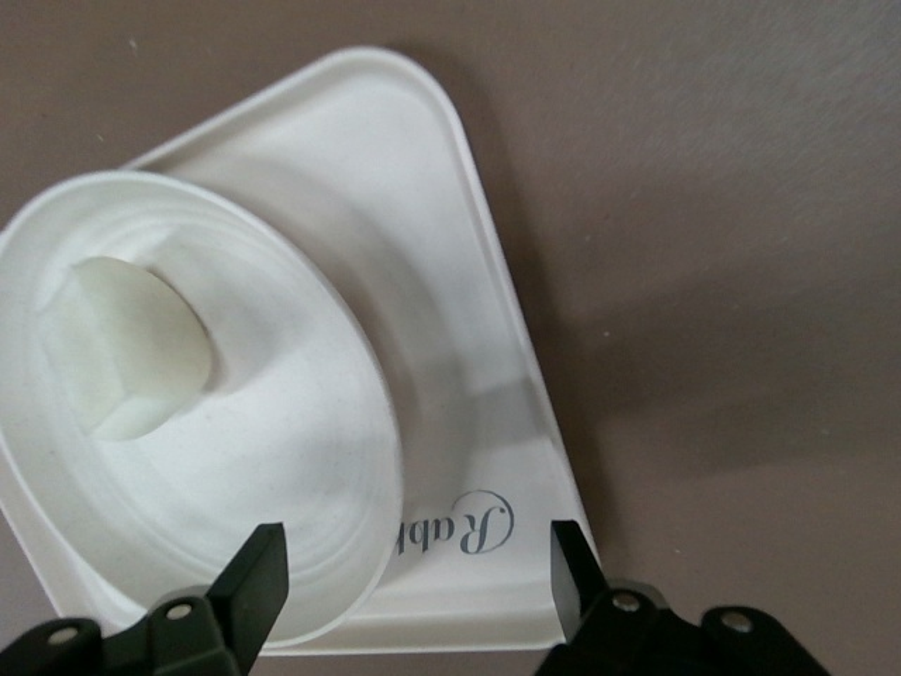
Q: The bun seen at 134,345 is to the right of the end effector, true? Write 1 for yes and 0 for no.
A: 0
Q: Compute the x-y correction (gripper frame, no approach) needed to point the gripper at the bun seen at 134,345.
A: left by 10.9 cm; up by 5.3 cm
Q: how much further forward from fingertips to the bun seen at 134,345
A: 4.7 cm
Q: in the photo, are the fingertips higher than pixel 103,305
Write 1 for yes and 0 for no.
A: 0
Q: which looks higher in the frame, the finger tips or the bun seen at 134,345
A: the bun seen at 134,345
